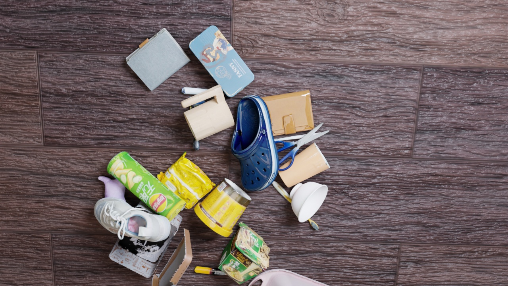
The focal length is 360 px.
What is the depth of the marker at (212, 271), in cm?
105.2
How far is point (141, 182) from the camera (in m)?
0.911
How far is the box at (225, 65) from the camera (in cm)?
90.9
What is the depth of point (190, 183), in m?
0.961
